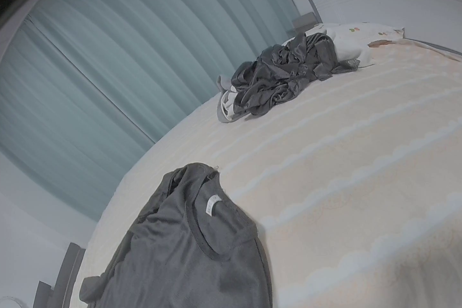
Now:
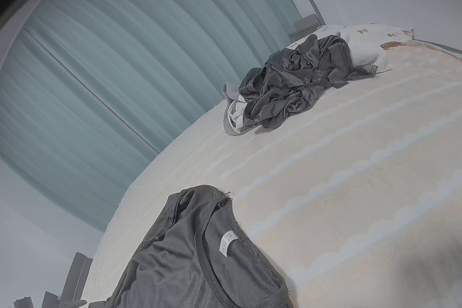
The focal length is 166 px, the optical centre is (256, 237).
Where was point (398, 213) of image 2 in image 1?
[354, 171]
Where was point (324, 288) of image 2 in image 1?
[288, 229]
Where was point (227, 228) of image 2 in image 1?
[213, 193]
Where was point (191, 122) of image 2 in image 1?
[187, 113]
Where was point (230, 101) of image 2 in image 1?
[224, 91]
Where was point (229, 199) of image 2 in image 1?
[217, 173]
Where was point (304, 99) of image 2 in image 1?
[289, 89]
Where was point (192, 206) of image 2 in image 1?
[185, 180]
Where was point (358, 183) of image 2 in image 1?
[323, 152]
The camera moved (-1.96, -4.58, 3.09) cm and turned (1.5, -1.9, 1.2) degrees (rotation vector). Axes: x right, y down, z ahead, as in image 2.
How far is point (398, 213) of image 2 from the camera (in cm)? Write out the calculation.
In image 1: (354, 171)
Lens distortion: too large to triangulate
Estimated depth ≈ 11.8 cm
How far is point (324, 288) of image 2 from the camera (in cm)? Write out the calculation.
In image 1: (288, 229)
Lens distortion: small
With the camera's turn undone = (288, 229) rotated by (-1.5, 1.9, -1.2) degrees = (294, 233)
Shift in y = 233 - 288 = -55 px
Pixels from centre = 233 - 237 = -4 px
Depth = (focal length × move down - pixels from centre × move ahead) / shift = (166 × (-4.58) - (-4) × 3.09) / (-55) = (-760.28 - (-12.36)) / (-55) = -747.92 / (-55) = 13.6 cm
